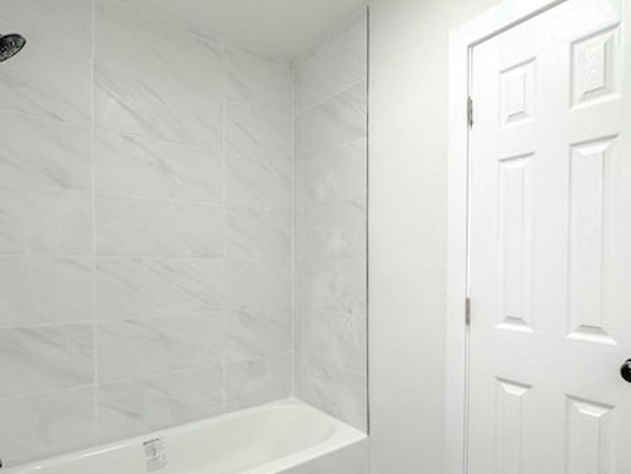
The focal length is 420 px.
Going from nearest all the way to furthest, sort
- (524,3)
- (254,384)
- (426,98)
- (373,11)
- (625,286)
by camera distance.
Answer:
(625,286)
(524,3)
(426,98)
(373,11)
(254,384)

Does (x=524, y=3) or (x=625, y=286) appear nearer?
(x=625, y=286)

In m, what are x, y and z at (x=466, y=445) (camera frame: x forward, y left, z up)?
(1.49, -0.59, -0.81)

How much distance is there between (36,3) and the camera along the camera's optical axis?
6.80 ft

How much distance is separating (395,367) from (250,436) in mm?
1057

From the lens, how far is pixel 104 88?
218 centimetres

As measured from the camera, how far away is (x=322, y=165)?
2433 mm

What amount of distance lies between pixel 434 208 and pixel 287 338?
1372mm

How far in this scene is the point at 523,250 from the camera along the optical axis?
1342 mm

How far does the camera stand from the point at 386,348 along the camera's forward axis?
6.25 feet

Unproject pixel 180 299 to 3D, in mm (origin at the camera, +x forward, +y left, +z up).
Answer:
(2286, 696, -340)

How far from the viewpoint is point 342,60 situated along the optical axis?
2315mm

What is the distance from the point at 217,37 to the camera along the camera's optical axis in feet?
8.19

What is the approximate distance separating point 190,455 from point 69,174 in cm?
149

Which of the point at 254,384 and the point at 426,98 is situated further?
the point at 254,384

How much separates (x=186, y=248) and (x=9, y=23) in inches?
46.2

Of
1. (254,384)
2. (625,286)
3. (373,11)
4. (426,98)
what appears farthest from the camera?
(254,384)

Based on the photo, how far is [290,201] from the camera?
106 inches

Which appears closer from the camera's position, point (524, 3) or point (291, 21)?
point (524, 3)

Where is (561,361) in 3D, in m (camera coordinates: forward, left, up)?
(1.21, -0.78, -0.40)

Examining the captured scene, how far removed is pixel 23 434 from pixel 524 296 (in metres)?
2.15

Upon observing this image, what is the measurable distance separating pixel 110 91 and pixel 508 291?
6.65 ft

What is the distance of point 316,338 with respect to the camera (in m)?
2.43
